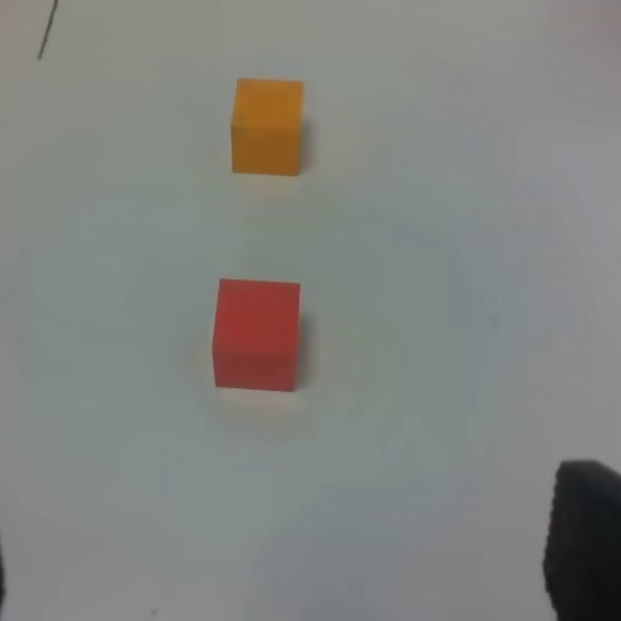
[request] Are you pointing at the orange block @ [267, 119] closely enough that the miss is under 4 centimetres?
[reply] yes
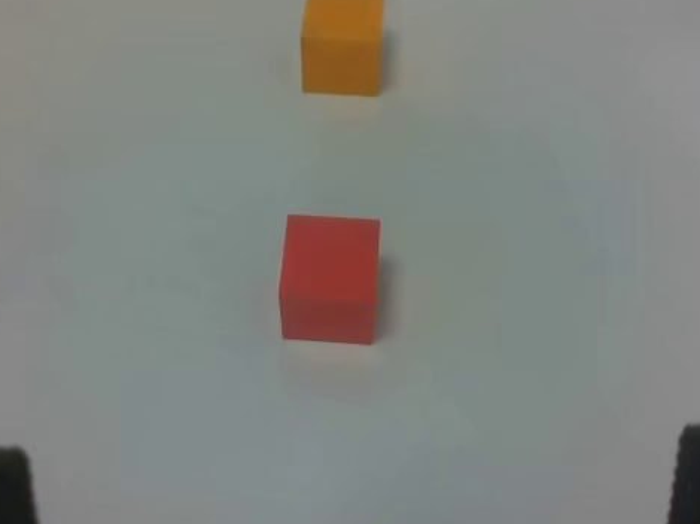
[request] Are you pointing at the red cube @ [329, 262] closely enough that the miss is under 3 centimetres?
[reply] no
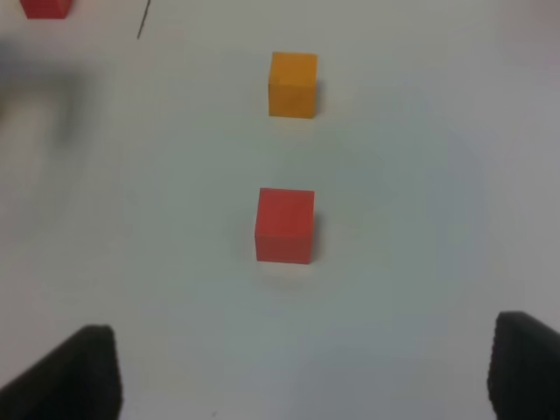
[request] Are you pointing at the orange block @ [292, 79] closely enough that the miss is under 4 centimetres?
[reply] yes
